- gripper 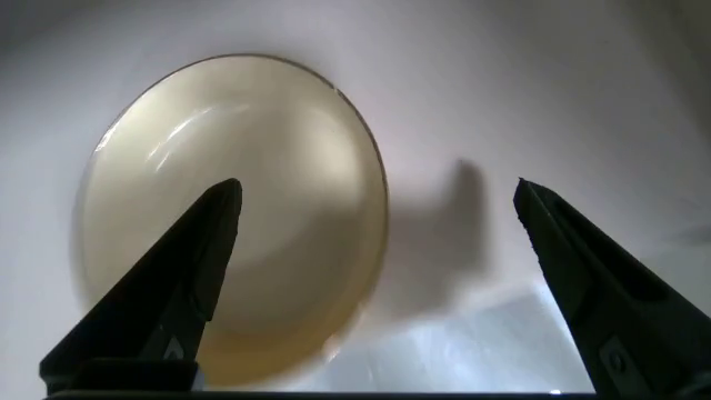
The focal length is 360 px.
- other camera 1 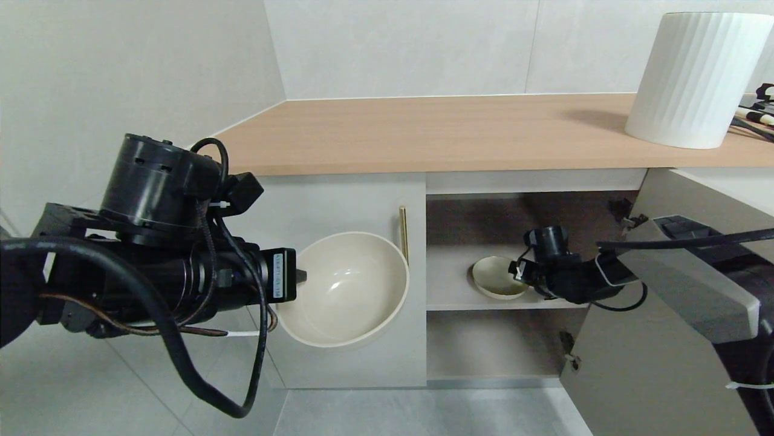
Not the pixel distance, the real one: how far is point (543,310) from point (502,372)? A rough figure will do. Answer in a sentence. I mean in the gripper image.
As the crow flies, point (543,310) to point (502,372) is 11 cm.
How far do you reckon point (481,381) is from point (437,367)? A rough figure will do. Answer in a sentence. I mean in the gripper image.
The 3D distance between point (481,381) and point (437,367) comes to 7 cm.
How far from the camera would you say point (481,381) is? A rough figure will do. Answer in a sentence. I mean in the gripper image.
The camera sees point (481,381) at a depth of 53 cm.
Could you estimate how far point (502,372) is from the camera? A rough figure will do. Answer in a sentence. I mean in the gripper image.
Relative to the camera, point (502,372) sits at a depth of 53 cm.
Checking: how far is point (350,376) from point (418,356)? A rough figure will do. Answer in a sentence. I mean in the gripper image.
The estimated distance from point (418,356) to point (350,376) is 11 cm.
